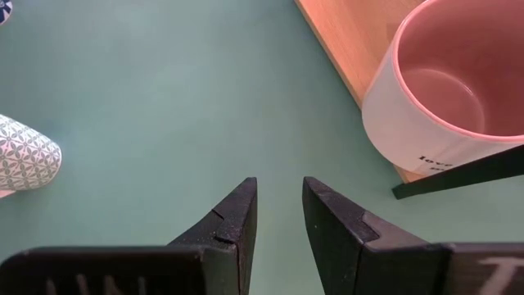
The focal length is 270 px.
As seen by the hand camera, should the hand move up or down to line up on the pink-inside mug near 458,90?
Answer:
up
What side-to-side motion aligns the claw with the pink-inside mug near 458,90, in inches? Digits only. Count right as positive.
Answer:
+5.9
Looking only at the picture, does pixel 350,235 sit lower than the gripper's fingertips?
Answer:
yes
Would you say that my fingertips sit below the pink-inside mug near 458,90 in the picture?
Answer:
yes
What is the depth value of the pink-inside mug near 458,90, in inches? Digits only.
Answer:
8.5
